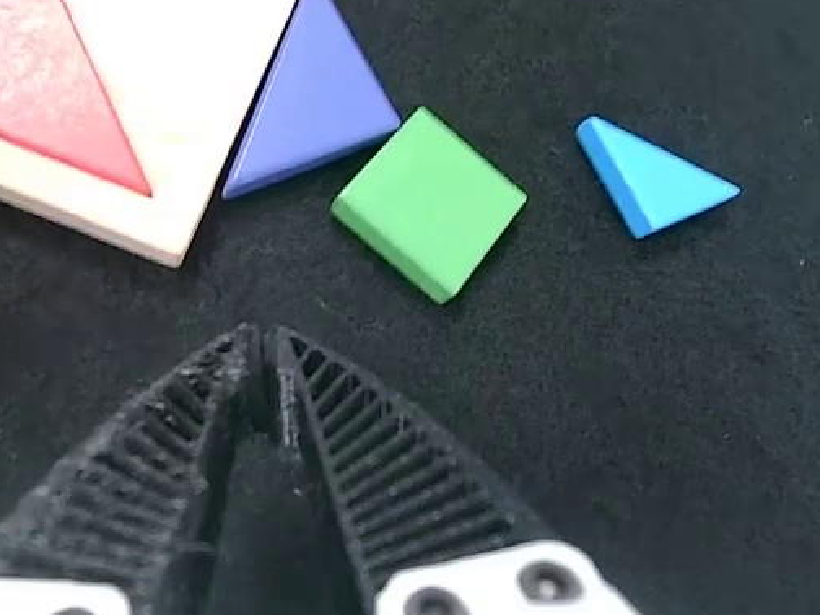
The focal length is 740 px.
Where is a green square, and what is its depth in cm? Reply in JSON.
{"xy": [430, 202], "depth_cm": 17.5}
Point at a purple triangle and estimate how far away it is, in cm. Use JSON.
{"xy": [306, 98], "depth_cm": 17.6}
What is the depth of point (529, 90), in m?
0.204
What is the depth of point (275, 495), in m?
0.152
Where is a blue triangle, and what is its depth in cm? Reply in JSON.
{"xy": [648, 174], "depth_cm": 19.6}
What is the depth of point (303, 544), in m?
0.151
